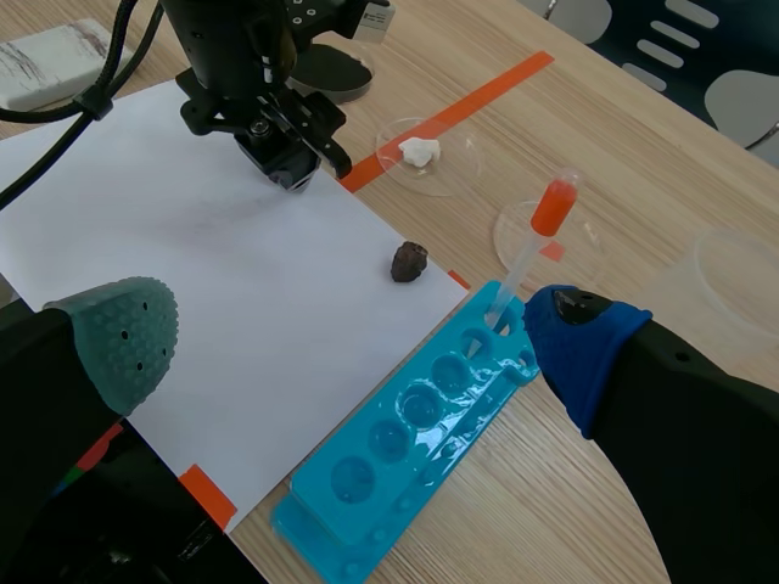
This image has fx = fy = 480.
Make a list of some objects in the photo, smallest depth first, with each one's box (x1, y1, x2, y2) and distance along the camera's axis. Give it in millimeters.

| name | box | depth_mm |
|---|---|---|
| blue test tube rack | [273, 282, 538, 584] | 234 |
| white paper sheet | [0, 83, 465, 530] | 307 |
| brown rock | [391, 241, 428, 283] | 323 |
| clear petri dish | [493, 201, 609, 299] | 384 |
| white powder clump | [399, 137, 441, 168] | 389 |
| clear plastic beaker | [633, 229, 779, 370] | 395 |
| clear petri dish | [376, 117, 482, 197] | 406 |
| clear petri dish | [287, 41, 375, 105] | 436 |
| dark blue chair | [589, 0, 779, 128] | 1048 |

